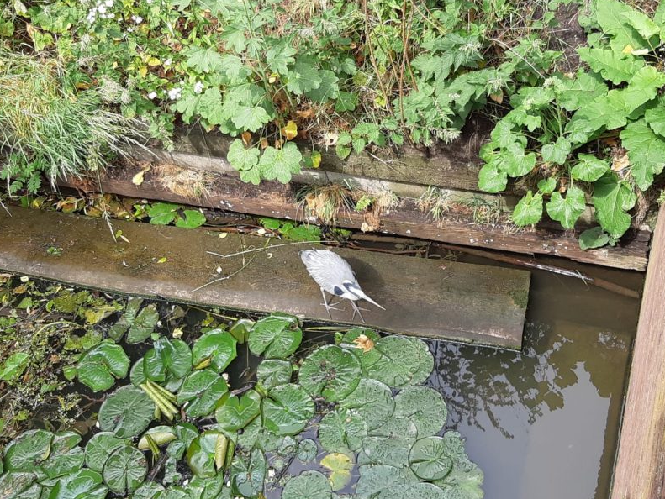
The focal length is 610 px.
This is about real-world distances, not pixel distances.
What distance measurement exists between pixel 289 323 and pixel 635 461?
218 cm

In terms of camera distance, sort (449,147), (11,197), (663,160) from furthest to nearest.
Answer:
1. (11,197)
2. (449,147)
3. (663,160)

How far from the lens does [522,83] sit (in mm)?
3528

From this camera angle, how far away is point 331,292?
12.3 ft

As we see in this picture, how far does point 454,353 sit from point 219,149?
2036 millimetres

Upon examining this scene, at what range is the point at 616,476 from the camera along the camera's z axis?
3033mm

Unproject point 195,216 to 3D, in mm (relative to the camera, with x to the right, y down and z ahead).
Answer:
(-993, -243, 4518)

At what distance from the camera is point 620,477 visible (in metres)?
2.82

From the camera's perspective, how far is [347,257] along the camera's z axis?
4.05m

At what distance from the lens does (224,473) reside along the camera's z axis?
3409mm

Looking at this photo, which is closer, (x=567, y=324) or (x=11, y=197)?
(x=567, y=324)

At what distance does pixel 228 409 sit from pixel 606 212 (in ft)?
7.90

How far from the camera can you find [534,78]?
3.46m

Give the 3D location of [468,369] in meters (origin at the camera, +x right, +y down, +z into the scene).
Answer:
(0.82, 0.72, 3.68)

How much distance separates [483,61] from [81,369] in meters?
3.08

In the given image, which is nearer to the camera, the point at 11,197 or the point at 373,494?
the point at 373,494

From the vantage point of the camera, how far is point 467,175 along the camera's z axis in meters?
3.69

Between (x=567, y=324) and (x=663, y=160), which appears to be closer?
(x=663, y=160)

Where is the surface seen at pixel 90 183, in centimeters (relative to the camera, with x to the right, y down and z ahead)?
(-177, -49, 460)

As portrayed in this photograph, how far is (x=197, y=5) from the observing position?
13.0 ft

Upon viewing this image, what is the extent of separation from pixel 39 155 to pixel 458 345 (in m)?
3.09

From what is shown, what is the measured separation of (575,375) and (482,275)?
2.65ft

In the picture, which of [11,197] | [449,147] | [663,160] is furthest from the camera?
[11,197]
